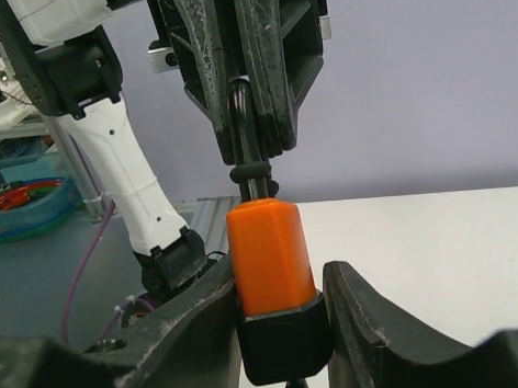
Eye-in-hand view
Prompt: Any idea how wide the orange lock near 266,230 is in cm? No need to be exact. Don't use digits.
Response: Two centimetres.

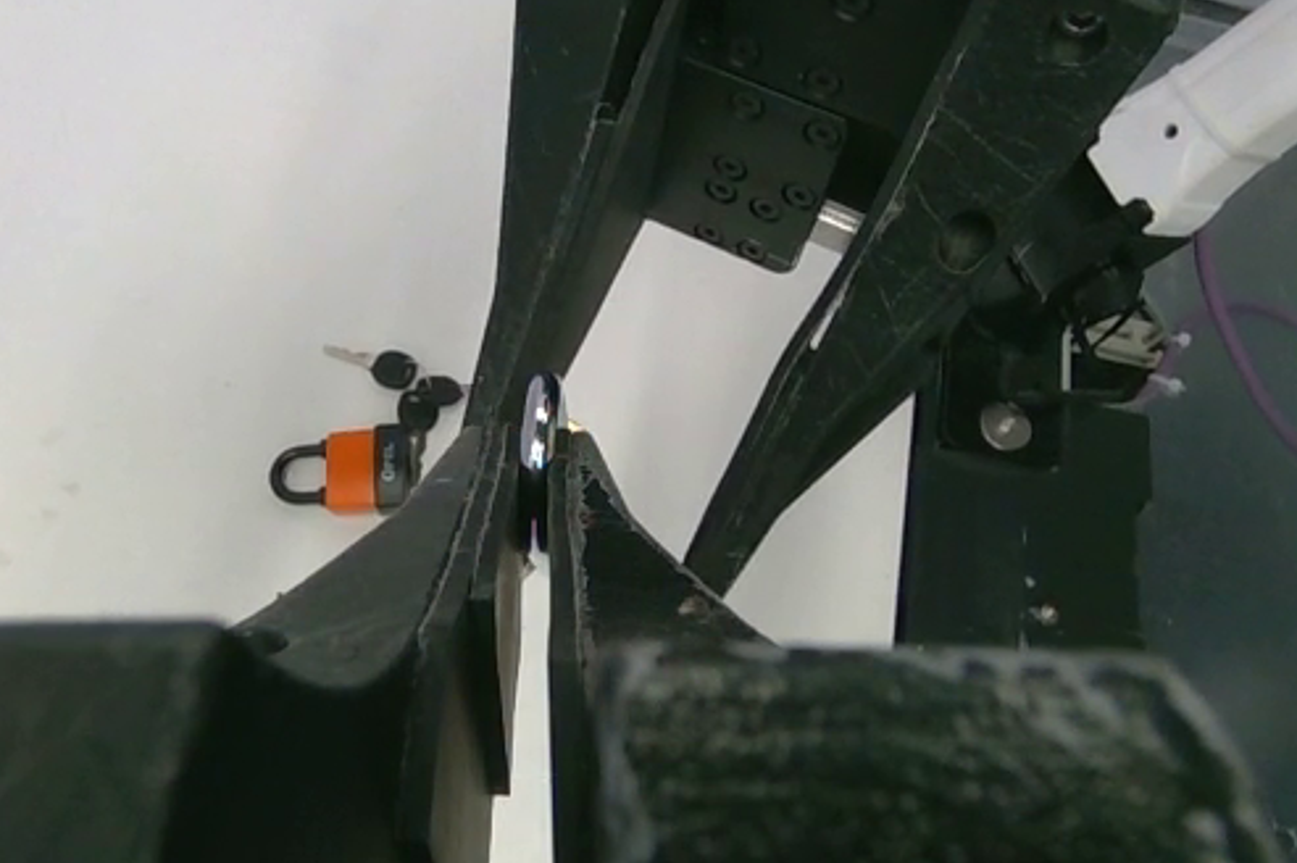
Prompt: Any idea how wide the padlock is in cm? No need to be exact. Don't use digits.
Response: Four centimetres.

